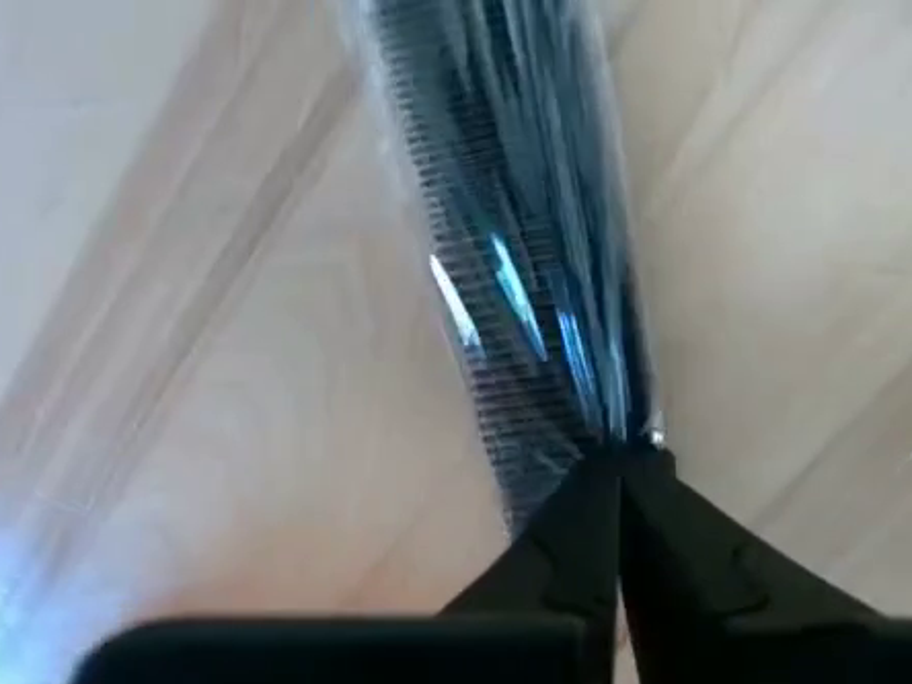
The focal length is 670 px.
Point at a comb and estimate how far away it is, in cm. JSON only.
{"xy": [489, 62], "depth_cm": 9.6}
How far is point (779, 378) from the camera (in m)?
0.109
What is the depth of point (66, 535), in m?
0.128
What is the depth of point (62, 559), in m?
0.130
